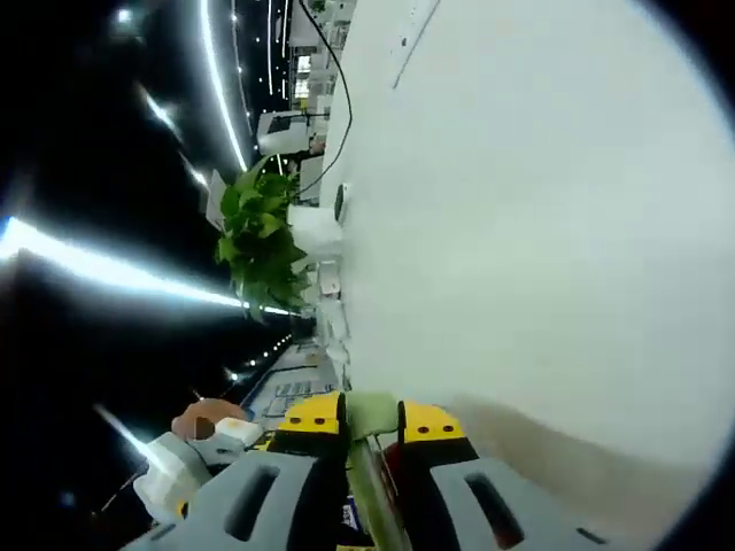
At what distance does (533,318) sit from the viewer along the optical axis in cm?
8.8

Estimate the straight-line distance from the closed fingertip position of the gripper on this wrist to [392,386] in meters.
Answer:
0.177

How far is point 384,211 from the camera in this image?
27.0 cm

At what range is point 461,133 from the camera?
0.118 metres

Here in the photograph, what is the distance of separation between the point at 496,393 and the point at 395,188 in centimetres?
19.9

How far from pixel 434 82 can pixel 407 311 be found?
20.0 cm

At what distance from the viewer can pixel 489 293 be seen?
11.5 centimetres

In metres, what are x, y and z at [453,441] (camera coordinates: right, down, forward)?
(0.024, 0.053, 0.068)

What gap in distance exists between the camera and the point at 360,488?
0.072 meters

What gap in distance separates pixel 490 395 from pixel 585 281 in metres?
0.081

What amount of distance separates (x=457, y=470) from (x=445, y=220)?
0.138 meters

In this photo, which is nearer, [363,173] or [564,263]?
[564,263]

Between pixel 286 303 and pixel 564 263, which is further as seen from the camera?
pixel 286 303

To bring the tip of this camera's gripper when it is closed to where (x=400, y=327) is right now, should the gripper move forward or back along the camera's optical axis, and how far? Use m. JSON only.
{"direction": "forward", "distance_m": 0.119}

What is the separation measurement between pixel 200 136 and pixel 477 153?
4.393 meters

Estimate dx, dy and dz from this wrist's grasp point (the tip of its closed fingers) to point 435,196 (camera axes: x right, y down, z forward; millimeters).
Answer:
(26, -116, 30)

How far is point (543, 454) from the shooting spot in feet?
0.233

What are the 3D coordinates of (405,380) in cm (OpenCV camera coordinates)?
(2.5, 10.0, 24.1)

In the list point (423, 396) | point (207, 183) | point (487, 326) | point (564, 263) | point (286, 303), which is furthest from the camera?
point (207, 183)

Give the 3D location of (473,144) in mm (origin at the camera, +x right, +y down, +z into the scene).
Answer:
(50, -77, 110)

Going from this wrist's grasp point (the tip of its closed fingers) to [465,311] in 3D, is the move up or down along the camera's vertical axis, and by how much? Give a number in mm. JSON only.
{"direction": "up", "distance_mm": 39}

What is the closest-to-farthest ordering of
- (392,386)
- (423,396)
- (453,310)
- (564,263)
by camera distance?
(564,263) < (453,310) < (423,396) < (392,386)

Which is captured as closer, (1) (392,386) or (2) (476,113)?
(2) (476,113)

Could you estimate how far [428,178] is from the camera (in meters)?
0.163

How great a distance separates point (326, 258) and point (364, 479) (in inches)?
22.48

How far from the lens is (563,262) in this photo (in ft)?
0.233

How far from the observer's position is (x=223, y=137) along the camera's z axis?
3163 millimetres
